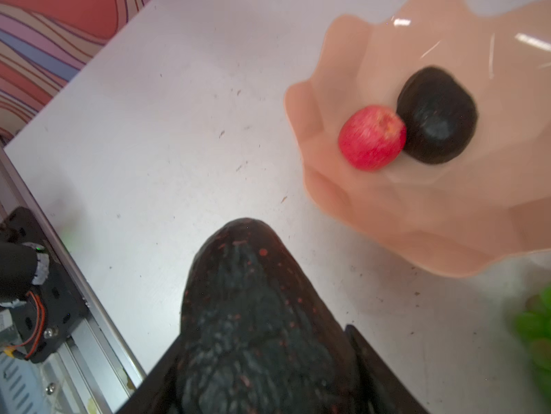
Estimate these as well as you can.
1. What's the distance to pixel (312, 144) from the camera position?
0.229 m
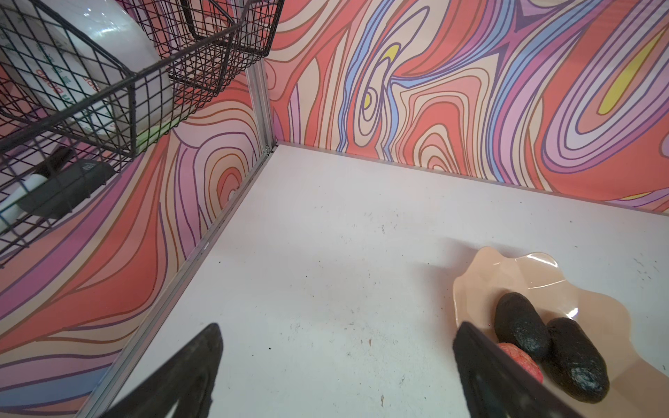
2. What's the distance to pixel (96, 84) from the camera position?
0.148 m
